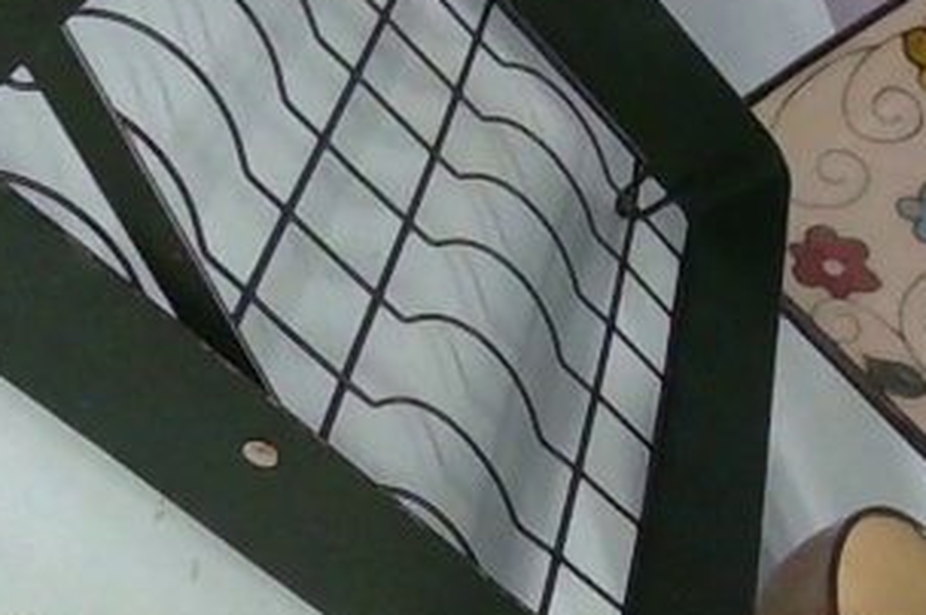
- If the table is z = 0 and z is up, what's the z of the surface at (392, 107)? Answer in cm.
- Its height is 2.1 cm.
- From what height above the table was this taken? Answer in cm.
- The camera is at 27.2 cm.
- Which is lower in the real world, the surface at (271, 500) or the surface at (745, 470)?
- The surface at (271, 500) is lower.
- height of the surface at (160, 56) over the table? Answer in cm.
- Its height is 2.1 cm.
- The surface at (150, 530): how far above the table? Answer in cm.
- It's 0.0 cm up.
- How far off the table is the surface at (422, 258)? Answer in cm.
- Its height is 1.9 cm.
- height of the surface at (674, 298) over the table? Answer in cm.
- It's 2.6 cm up.
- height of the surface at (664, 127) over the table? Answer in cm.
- It's 3.9 cm up.
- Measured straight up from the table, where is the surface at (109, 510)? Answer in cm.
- It's 0.0 cm up.
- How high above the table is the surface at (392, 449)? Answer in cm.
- It's 1.7 cm up.
